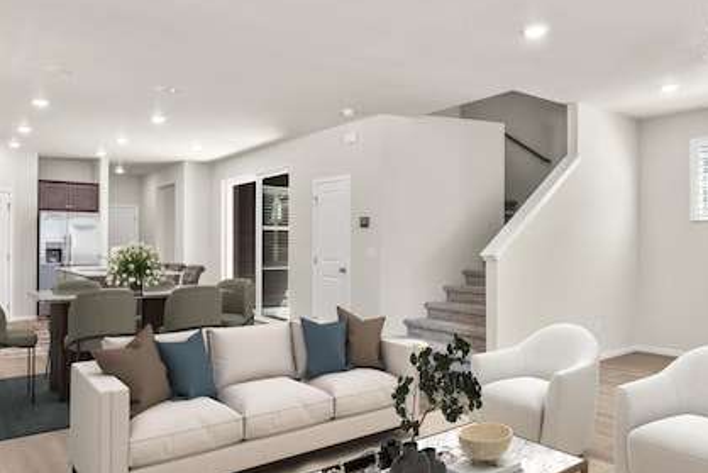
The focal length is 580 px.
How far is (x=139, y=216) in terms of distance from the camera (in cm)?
1243

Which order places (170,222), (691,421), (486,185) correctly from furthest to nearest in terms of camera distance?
1. (170,222)
2. (486,185)
3. (691,421)

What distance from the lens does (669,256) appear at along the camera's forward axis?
633 centimetres

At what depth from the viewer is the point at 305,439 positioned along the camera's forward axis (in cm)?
319

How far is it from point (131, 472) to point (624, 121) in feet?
19.8

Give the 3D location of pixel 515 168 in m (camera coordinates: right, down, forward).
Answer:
(2.19, -0.92, 7.78)

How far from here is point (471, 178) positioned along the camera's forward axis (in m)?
6.82

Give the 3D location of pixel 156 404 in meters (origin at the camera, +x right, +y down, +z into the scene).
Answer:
(-1.03, 0.87, 3.01)

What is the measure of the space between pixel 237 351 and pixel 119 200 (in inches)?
390

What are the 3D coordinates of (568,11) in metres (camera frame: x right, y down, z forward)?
(1.33, -1.39, 3.57)

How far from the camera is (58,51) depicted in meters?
4.38

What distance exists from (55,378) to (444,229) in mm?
4186

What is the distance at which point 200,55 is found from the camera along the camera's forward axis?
4465 mm

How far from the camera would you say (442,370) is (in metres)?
2.25

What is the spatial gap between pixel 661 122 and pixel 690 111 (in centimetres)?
33

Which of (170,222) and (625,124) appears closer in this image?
(625,124)

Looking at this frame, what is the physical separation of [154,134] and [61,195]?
3.20 meters

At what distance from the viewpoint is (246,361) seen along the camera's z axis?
11.4ft

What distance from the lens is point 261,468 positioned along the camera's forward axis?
3.28m

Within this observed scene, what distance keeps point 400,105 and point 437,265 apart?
1865mm

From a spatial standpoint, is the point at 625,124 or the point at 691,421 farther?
the point at 625,124

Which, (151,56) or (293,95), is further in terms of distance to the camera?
(293,95)

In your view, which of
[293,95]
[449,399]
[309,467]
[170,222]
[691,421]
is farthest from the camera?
[170,222]
